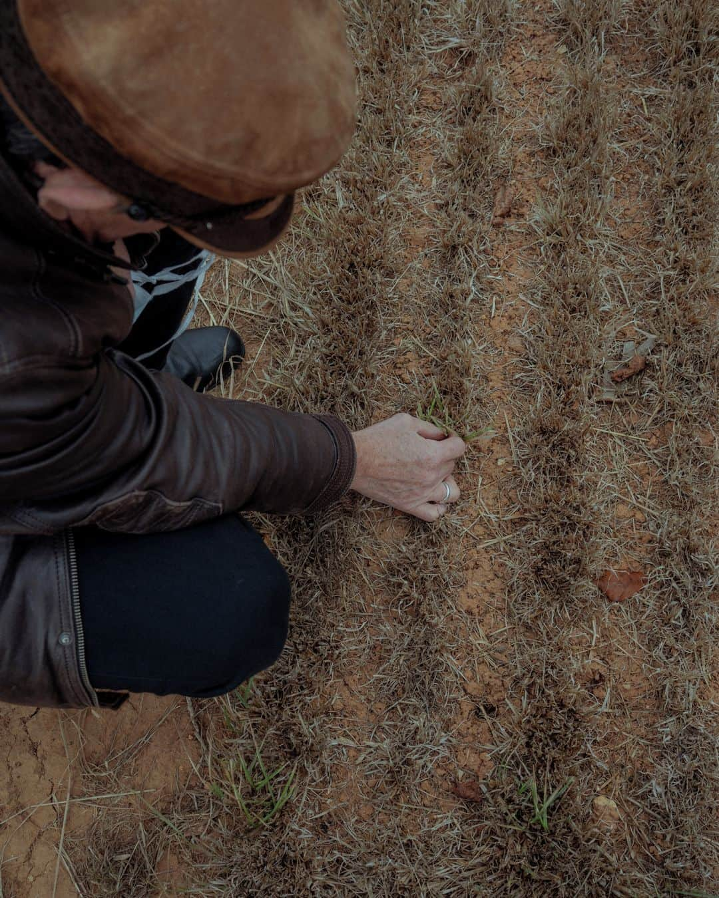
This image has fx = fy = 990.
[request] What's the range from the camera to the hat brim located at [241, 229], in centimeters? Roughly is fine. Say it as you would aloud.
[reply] Eighty-five centimetres.
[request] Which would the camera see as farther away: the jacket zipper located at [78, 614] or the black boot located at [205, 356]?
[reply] The black boot.
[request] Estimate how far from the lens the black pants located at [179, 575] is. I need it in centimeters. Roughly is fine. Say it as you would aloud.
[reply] One hundred six centimetres.
